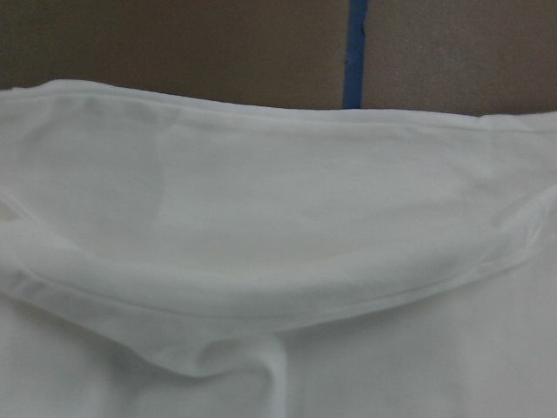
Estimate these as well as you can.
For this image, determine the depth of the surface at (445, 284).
7 inches.
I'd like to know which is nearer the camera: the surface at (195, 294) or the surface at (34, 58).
The surface at (195, 294).
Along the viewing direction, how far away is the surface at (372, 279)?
7 inches.
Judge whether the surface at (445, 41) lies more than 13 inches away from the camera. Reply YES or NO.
NO.
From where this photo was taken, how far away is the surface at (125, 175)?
8 inches.
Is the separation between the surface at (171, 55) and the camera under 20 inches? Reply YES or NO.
YES.
